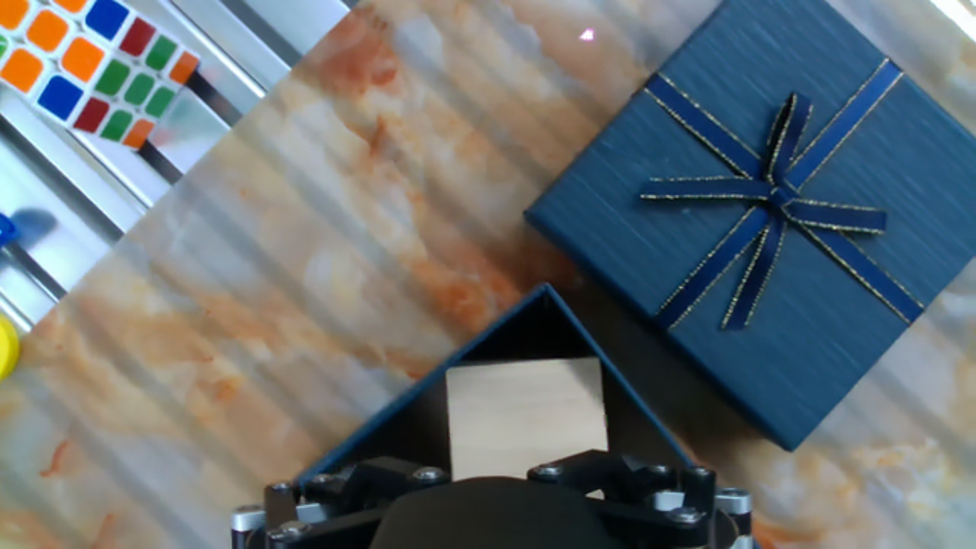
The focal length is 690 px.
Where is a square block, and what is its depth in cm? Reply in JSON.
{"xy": [25, 70], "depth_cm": 26.7}
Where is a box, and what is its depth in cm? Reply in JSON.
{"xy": [773, 48], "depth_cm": 28.7}
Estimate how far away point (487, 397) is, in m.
0.264
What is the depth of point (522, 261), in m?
0.323
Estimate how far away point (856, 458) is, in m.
0.320
